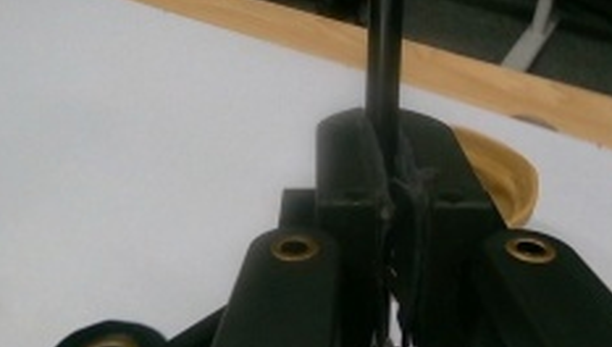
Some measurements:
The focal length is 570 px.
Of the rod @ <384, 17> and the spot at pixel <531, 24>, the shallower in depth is the rod @ <384, 17>.
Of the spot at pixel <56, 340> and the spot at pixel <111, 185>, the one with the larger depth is the spot at pixel <111, 185>.
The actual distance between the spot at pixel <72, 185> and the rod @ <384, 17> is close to 320 millimeters.
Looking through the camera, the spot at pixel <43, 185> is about 373 millimeters away.
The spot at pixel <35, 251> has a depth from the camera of 336 millimeters.
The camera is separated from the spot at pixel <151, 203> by 362 millimeters.
